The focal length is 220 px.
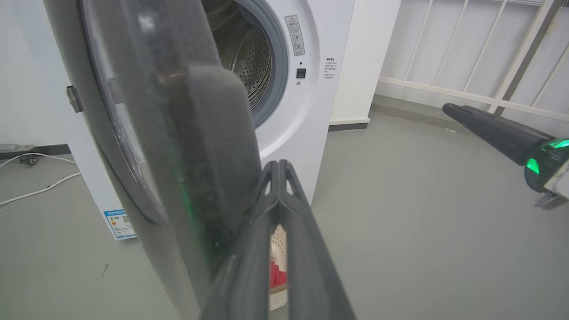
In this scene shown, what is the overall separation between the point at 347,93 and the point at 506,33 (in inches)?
45.63

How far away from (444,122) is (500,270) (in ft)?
4.10

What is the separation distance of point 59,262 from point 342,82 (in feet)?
4.36

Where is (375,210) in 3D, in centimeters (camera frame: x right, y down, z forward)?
(35.2, 21.3, 81.9)

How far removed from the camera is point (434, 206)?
0.85m

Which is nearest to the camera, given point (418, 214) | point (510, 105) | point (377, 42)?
point (418, 214)

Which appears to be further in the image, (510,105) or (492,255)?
(510,105)

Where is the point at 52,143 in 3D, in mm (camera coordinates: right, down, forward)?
(-1025, -48, 935)

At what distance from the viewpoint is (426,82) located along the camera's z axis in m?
1.73

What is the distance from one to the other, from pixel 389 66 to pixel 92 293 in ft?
7.08

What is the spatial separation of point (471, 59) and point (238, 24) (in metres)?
1.68

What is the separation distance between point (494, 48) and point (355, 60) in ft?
3.53

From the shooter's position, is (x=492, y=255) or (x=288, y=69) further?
(x=492, y=255)

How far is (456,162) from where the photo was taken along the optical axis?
1146mm

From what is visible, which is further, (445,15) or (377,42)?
(445,15)

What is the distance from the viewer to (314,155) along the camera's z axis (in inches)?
25.34

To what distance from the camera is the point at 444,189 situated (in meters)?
0.95

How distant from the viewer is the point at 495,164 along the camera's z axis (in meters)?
1.16

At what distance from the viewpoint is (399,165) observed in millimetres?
1092

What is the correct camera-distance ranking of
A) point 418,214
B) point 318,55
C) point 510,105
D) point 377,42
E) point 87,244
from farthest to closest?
point 510,105 > point 377,42 > point 418,214 > point 87,244 > point 318,55

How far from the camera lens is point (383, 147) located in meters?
1.23

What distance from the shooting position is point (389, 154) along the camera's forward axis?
3.865 feet

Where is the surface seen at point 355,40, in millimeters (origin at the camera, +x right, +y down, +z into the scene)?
(375, -579, 1103)
